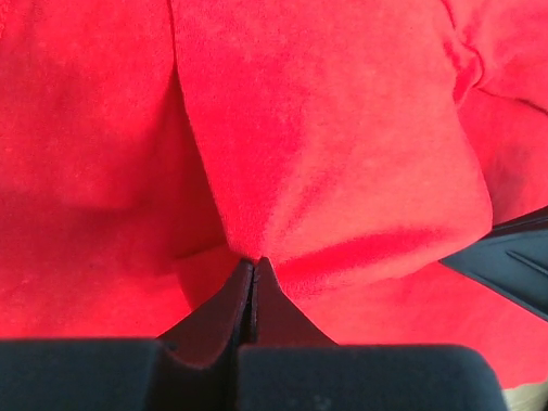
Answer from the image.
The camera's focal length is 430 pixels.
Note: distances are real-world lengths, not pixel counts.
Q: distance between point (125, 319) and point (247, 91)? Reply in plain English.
Close to 10.9 cm.

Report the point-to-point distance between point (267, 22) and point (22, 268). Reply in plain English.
13.0 cm

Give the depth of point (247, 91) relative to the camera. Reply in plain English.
Its depth is about 16.3 cm.

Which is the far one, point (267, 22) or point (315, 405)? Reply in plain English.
That would be point (267, 22).

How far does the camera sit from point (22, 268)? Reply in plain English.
15.3 cm.

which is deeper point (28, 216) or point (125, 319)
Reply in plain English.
Probably point (125, 319).

